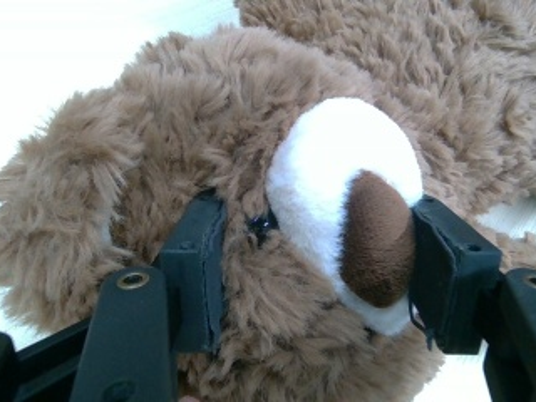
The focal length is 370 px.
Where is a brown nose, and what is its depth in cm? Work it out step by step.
Location: (379, 228)
Endpoints: (372, 304), (385, 181)
Size in the image = sqrt((385 - 372)^2 + (304 - 181)^2) = 124 px
True size: about 3.3 cm
Distance = focal length * true size / size in the image = 370 * 3.3 / 124 = 9.8 cm
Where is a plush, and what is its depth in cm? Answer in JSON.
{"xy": [347, 108], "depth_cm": 10.5}
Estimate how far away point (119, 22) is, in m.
0.20
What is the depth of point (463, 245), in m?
0.08
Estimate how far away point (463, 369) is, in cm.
18.8
